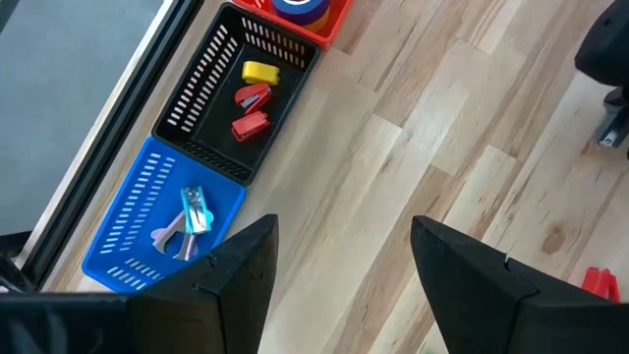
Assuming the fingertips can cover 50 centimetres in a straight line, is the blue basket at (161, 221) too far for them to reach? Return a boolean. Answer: False
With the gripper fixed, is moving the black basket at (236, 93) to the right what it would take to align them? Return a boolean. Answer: True
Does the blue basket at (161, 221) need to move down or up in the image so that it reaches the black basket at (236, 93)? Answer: up
